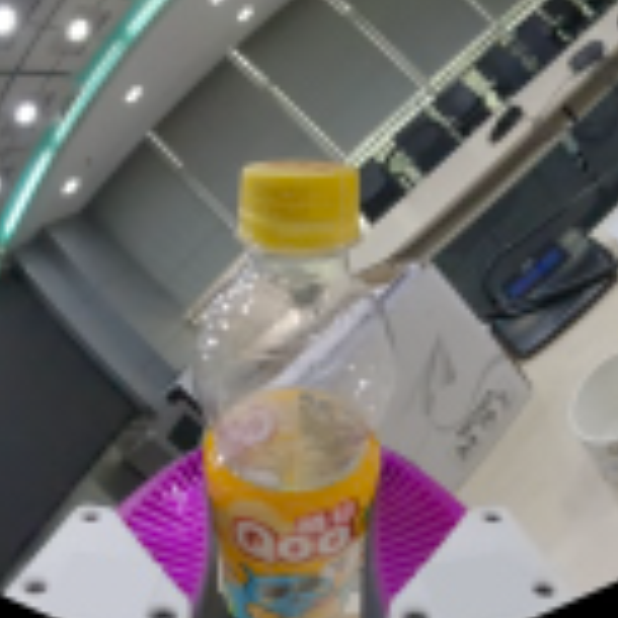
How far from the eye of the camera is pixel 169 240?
514.1 centimetres

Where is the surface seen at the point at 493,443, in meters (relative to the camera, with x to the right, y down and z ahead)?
(0.214, 0.158, 0.467)

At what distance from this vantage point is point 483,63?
4066 mm

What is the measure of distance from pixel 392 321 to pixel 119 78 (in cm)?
371.9

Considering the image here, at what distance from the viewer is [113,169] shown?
485.9 centimetres

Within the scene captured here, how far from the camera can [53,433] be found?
3242 mm

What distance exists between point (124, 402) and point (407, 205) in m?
3.380

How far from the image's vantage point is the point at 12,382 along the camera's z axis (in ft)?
10.406

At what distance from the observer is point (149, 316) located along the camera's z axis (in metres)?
4.768

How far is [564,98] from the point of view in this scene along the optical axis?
4.352 feet

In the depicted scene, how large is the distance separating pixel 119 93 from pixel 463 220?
3267 millimetres

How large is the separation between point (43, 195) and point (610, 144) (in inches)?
177.20

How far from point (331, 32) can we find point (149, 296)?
12.456 feet

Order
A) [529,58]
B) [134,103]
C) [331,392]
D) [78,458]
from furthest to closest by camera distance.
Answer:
1. [529,58]
2. [134,103]
3. [78,458]
4. [331,392]

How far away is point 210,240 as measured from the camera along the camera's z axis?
202.01 inches

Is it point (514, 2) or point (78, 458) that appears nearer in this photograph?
point (78, 458)

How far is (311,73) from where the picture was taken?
4596 millimetres

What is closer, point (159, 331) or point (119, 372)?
point (119, 372)

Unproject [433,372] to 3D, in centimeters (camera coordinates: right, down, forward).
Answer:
(12.7, 6.6, 43.9)

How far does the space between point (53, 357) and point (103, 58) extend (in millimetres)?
2746

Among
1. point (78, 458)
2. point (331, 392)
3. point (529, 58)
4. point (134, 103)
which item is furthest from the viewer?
point (529, 58)

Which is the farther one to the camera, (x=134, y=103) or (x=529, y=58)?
(x=529, y=58)

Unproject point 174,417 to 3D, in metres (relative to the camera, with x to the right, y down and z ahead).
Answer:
(-1.167, 0.969, 3.693)
